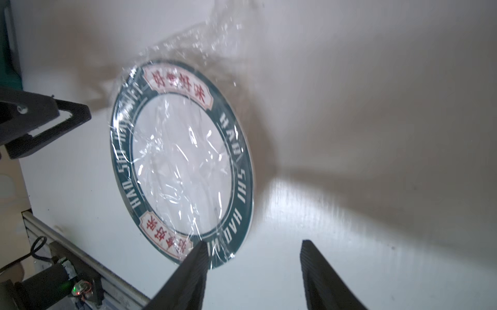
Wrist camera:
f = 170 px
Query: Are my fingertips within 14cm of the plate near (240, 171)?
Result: Yes.
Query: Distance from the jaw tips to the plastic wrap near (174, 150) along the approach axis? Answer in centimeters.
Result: 8.6cm ahead.
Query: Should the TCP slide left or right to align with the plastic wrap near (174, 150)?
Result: Hmm, left.
